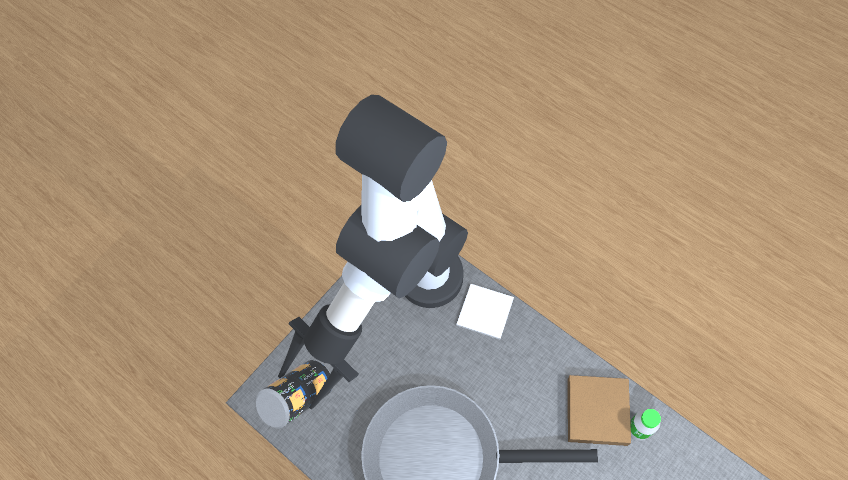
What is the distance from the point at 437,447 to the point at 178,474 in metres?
1.160

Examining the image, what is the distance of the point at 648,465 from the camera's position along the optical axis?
4.368 ft

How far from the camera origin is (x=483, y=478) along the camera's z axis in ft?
4.327

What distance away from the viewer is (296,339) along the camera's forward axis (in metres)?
1.158

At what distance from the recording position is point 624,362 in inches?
89.59

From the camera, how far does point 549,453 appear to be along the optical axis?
1288 mm

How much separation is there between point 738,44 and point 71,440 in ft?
8.540

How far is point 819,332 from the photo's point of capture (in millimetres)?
2288

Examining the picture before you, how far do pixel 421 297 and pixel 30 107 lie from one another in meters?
2.039

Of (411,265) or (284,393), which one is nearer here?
(411,265)

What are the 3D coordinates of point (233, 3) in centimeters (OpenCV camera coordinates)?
(-73.9, -91.8, 292.6)

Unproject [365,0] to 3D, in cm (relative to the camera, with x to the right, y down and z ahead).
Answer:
(-22.5, -92.2, 290.4)

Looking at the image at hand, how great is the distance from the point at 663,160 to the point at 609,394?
1406mm

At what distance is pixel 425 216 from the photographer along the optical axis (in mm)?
1130

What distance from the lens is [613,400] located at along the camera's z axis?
4.426 feet

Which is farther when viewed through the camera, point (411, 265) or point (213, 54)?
point (213, 54)

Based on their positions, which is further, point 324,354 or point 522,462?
point 522,462
